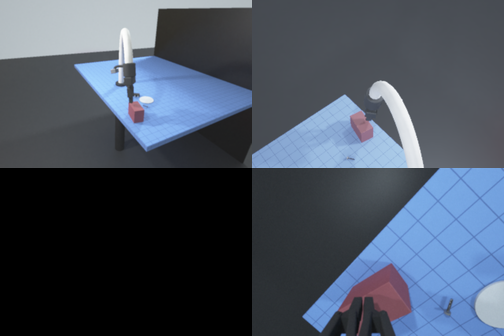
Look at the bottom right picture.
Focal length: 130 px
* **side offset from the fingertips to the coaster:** right by 9 inches
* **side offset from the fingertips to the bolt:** right by 6 inches
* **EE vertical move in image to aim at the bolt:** down
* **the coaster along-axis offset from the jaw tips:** 2 inches
